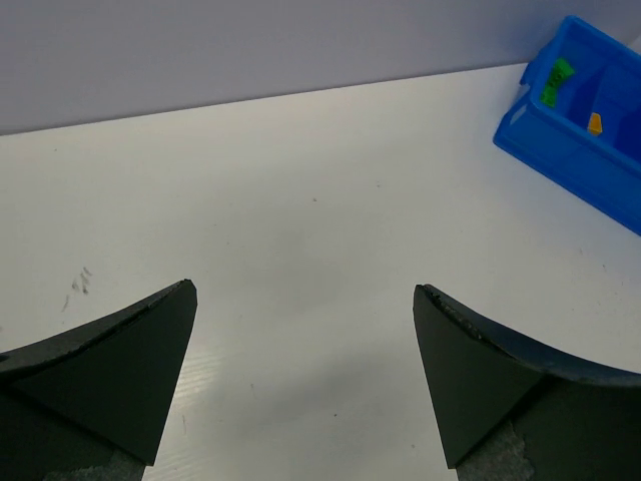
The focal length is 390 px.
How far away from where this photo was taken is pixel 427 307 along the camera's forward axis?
0.13m

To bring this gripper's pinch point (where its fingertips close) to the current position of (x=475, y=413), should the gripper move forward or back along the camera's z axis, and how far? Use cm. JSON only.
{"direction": "back", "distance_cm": 5.9}

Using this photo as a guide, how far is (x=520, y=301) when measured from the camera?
0.45 meters

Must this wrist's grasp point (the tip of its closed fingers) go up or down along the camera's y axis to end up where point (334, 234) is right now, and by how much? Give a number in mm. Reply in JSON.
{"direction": "up", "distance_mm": 26}

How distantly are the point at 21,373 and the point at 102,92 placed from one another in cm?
40.4

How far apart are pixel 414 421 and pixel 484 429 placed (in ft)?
1.08

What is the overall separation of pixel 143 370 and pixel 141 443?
0.02 meters

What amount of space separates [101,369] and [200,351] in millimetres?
289

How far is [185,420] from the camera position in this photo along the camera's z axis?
0.34m

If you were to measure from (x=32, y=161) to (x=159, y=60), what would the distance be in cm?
16.4

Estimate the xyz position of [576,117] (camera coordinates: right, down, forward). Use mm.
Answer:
(356, -173, 537)

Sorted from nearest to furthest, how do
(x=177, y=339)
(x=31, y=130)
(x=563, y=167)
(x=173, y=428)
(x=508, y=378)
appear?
(x=508, y=378), (x=177, y=339), (x=173, y=428), (x=31, y=130), (x=563, y=167)

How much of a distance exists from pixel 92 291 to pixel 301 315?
197mm

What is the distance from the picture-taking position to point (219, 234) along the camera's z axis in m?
0.40

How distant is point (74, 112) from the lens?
15.79 inches

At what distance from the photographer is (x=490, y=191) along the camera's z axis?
1.641 ft

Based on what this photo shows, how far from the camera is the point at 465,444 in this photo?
96 mm

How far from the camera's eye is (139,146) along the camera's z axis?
0.42 meters

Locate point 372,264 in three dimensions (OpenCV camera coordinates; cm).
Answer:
(5.8, 2.3, 42.9)

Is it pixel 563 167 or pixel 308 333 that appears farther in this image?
pixel 563 167

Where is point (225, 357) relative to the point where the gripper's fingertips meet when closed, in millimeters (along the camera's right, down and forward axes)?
(-81, 89, 215)

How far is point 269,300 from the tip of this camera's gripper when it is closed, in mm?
249

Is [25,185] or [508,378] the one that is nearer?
[508,378]

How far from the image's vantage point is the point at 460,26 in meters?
0.48

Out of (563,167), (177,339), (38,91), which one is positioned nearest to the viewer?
(177,339)

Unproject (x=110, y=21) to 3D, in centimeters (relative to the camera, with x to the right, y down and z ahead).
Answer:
(-17.7, -18.8, 32.9)

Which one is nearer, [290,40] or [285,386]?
[285,386]
